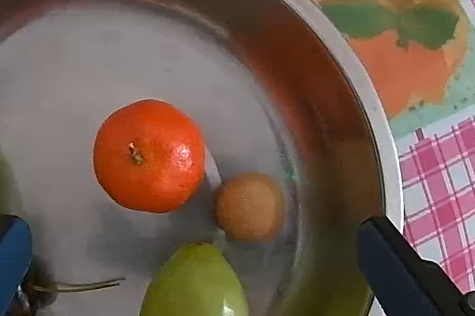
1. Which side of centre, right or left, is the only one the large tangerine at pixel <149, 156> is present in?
left
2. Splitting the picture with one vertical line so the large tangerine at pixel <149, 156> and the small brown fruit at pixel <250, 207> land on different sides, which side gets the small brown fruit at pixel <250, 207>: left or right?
right
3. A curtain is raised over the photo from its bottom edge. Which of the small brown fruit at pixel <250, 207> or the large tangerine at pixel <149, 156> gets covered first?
the small brown fruit
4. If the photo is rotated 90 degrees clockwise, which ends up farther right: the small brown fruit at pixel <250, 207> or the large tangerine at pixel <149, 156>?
the large tangerine
